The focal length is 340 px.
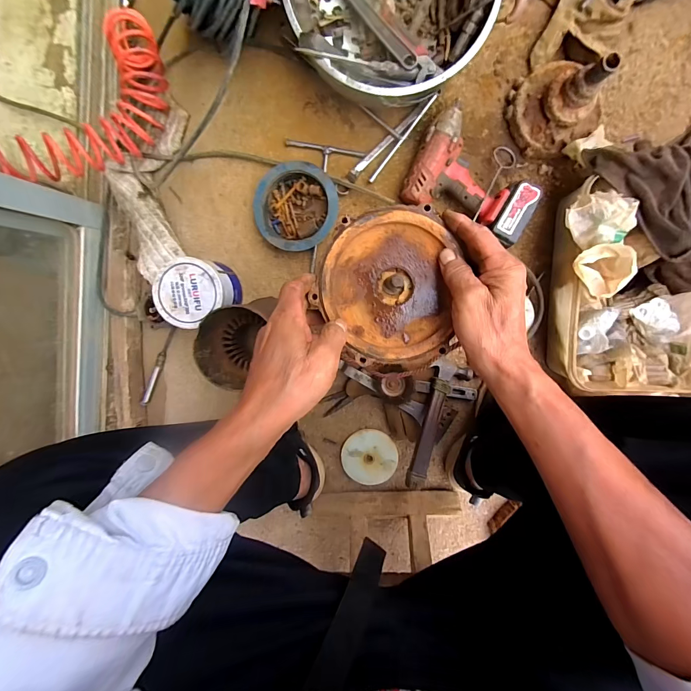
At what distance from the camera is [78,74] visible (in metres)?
0.650

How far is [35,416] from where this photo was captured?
652 mm

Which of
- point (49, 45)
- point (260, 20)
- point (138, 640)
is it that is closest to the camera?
point (138, 640)

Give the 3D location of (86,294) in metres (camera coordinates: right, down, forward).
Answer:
(-0.499, -0.099, 0.662)

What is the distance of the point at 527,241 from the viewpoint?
0.611 meters

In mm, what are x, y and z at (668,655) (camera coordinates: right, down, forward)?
(185, 177, 194)

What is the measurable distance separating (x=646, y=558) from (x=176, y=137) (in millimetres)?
822

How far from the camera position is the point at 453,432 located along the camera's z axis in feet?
2.205

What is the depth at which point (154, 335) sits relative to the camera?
27.92 inches

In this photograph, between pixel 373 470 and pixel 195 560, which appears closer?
pixel 195 560

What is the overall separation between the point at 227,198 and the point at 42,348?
17.14 inches

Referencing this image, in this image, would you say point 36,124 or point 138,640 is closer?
point 138,640

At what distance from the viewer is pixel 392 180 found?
0.611 metres

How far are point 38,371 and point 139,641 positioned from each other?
0.609m

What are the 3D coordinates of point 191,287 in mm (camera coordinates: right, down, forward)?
(-257, -99, 570)

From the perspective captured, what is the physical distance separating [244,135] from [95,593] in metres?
0.667

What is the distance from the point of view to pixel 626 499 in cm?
21.7

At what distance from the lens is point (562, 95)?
19.90 inches

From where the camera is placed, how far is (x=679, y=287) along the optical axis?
20.06 inches

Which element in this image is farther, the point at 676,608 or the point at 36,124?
the point at 36,124

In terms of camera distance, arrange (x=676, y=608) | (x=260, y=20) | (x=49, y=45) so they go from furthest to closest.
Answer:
(x=49, y=45) → (x=260, y=20) → (x=676, y=608)

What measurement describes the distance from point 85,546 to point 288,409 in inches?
5.28

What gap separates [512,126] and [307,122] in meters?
0.364
